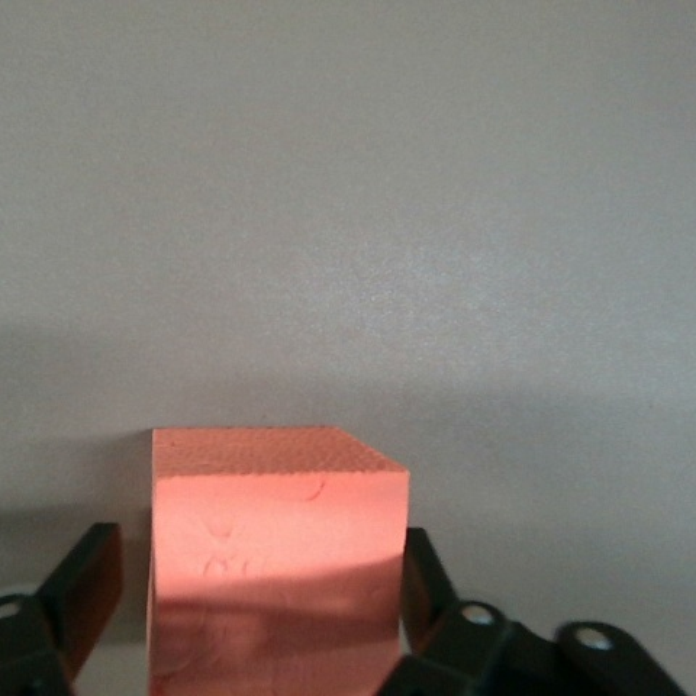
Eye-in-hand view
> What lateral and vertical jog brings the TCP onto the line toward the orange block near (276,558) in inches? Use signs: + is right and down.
0.3, -0.8
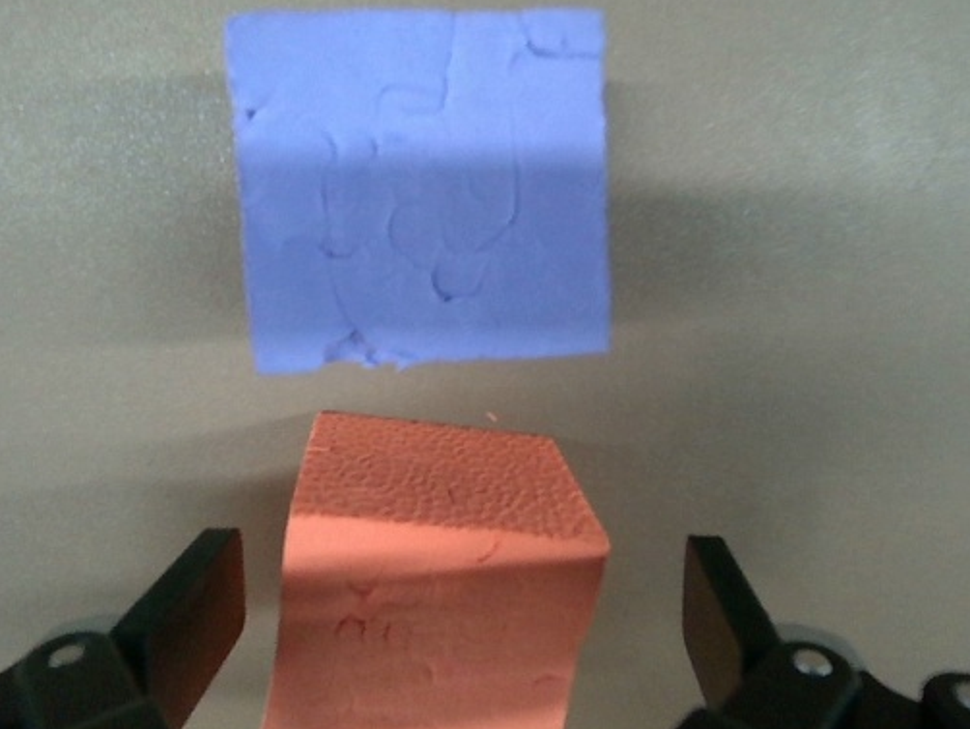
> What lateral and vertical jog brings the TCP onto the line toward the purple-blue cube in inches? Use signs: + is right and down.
-0.2, -3.2
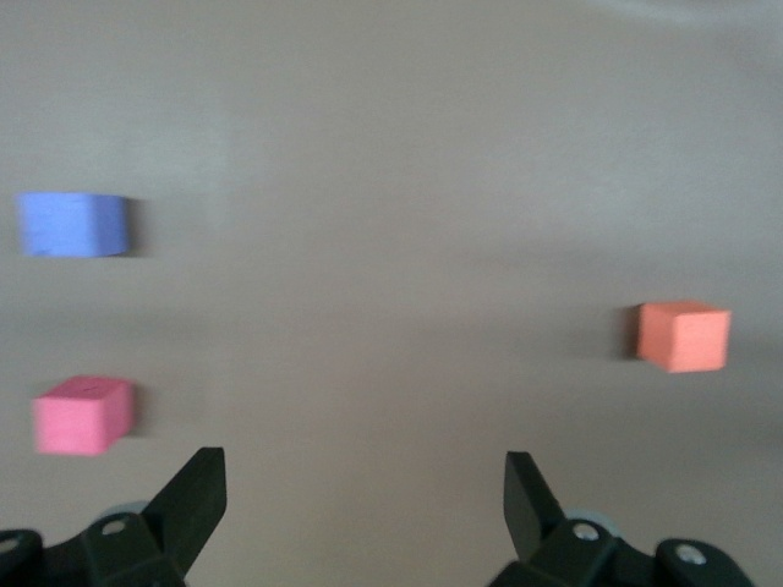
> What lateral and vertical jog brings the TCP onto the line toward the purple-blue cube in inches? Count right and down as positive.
-11.3, -4.2
